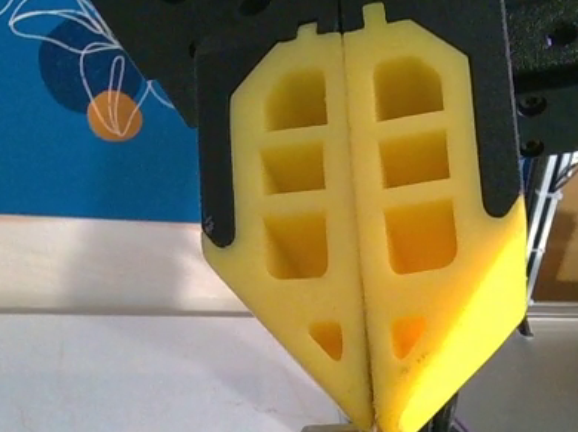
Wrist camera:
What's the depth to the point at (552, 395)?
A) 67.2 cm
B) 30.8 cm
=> A)
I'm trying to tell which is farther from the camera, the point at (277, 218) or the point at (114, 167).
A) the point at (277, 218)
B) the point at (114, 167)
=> B)
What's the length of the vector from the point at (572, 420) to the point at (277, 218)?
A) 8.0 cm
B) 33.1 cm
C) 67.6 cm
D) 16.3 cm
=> C)
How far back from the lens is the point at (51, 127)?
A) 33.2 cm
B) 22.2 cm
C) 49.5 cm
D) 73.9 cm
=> D)
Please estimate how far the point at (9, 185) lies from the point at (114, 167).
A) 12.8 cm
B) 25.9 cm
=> A)
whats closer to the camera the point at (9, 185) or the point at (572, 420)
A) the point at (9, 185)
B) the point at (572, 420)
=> B)
